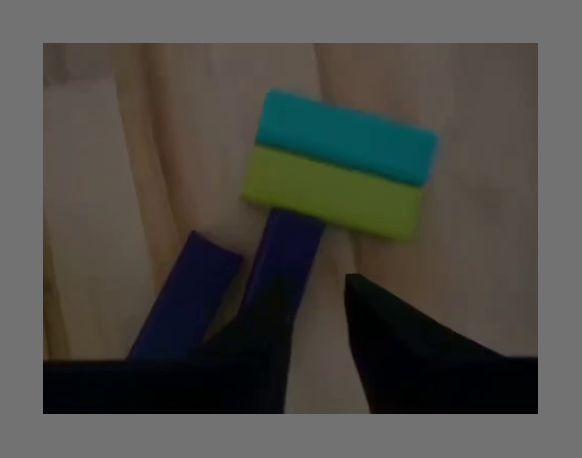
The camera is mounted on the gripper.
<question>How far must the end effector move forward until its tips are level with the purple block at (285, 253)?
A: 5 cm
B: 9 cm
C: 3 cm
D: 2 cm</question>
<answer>C: 3 cm</answer>
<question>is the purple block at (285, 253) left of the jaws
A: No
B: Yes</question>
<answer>B: Yes</answer>
